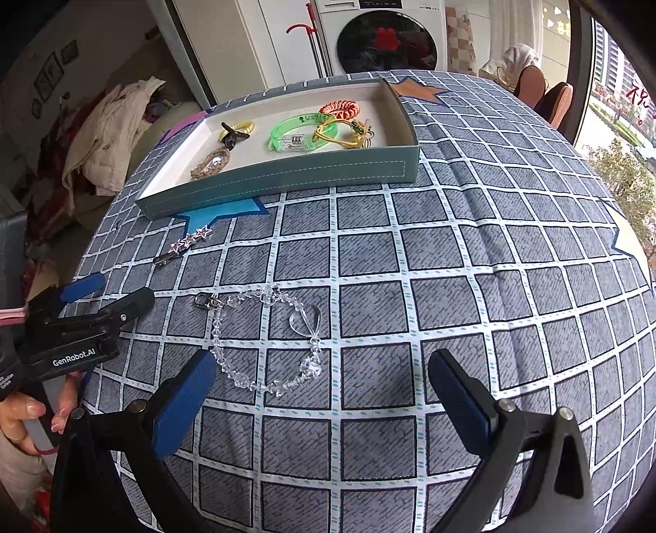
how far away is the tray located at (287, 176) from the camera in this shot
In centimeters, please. 19.2 centimeters.
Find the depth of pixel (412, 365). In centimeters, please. 12.1 centimeters.
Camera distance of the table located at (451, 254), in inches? 5.8 inches.
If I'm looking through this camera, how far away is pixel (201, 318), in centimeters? 16.3 centimeters.
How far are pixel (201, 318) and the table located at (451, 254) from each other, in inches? 6.9 inches.
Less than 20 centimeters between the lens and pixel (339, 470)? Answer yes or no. Yes.
